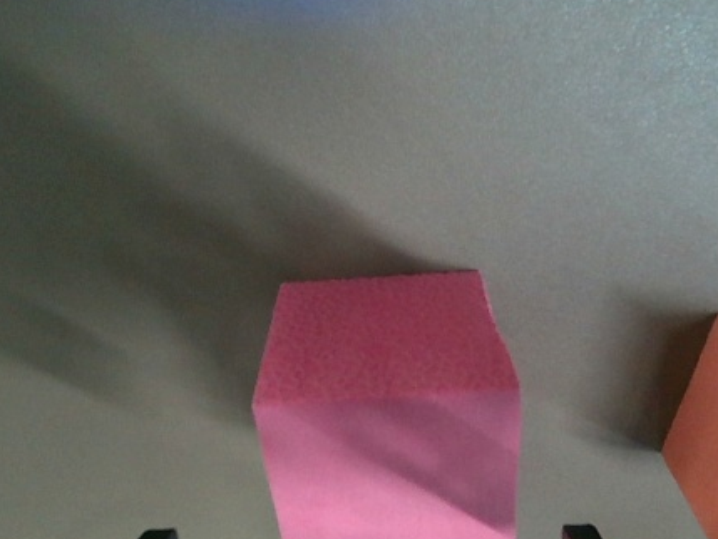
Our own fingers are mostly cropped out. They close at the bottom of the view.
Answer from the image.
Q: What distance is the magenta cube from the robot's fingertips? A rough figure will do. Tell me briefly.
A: About 5cm from the magenta cube.
